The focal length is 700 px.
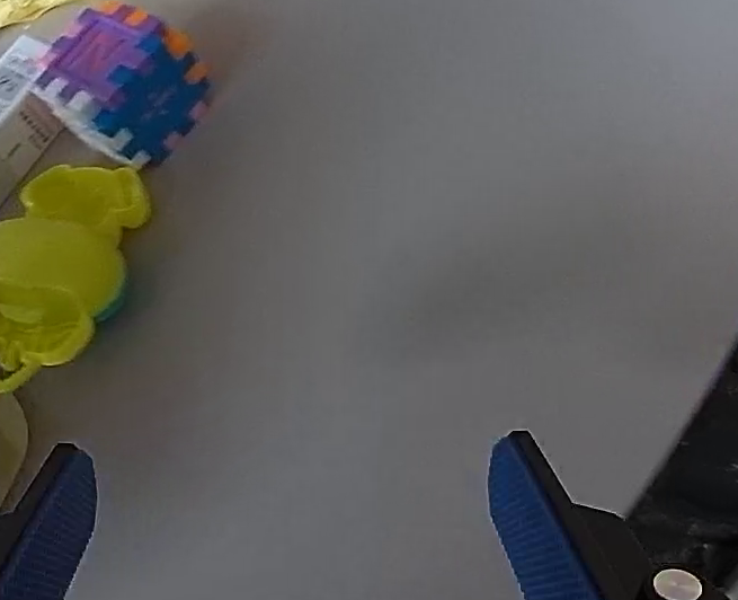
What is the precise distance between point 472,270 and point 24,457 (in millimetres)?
144

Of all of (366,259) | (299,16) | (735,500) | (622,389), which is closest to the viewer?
(622,389)

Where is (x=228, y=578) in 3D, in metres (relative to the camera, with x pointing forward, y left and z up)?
(0.171, 0.036, -0.074)

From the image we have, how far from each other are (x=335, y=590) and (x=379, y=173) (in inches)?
4.73

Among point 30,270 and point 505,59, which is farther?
point 505,59

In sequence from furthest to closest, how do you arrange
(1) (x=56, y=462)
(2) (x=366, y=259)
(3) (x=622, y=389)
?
1. (2) (x=366, y=259)
2. (3) (x=622, y=389)
3. (1) (x=56, y=462)

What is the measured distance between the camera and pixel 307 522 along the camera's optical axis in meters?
0.174

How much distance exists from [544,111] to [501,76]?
19mm

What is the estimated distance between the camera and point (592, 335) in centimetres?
18.0

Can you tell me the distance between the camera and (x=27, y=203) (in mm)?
206

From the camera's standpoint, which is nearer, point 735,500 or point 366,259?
point 366,259

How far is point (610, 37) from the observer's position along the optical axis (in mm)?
212

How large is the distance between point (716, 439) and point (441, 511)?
209 millimetres

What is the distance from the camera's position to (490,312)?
0.187 meters

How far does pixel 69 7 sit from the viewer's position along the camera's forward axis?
0.848ft

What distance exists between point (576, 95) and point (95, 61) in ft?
0.495

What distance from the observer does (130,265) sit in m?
0.209

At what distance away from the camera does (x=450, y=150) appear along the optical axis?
8.10 inches

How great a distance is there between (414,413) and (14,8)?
231 millimetres

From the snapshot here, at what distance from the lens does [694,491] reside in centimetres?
35.4

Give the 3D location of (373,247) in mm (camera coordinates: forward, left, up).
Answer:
(199, -1, 15)

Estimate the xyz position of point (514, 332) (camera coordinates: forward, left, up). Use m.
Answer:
(0.184, -0.039, -0.009)

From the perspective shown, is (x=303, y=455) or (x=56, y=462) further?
(x=303, y=455)
